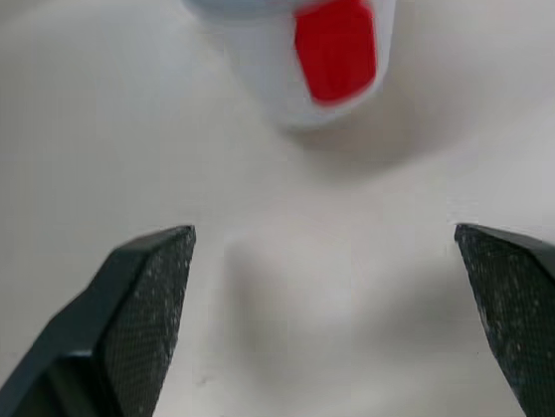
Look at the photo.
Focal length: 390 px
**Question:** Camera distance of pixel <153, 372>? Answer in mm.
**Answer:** 71 mm, roughly.

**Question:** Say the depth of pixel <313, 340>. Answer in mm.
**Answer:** Pixel <313, 340> sits about 117 mm away.

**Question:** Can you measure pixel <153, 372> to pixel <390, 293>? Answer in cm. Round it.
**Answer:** About 7 cm.

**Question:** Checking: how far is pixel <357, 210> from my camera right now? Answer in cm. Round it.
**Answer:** Approximately 13 cm.

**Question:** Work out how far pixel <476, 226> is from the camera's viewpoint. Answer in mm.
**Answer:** Maybe 96 mm.

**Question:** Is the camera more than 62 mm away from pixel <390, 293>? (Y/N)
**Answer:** Y

